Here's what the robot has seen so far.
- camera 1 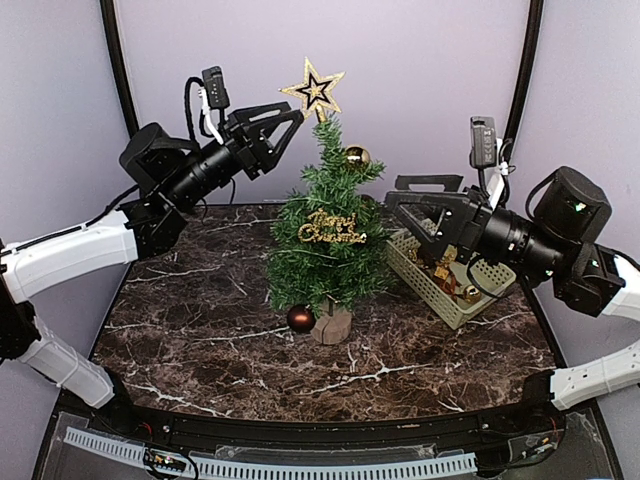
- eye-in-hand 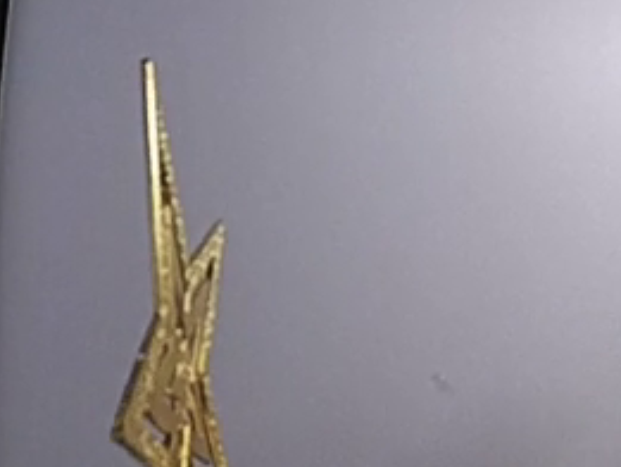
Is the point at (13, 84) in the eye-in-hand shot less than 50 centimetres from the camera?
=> No.
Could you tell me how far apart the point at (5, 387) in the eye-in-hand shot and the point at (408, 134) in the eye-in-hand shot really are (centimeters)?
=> 50.3 centimetres.
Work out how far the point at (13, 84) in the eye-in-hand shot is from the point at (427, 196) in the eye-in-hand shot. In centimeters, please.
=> 45.6 centimetres.
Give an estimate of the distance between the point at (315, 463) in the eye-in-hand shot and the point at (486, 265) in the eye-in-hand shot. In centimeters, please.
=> 24.6 centimetres.
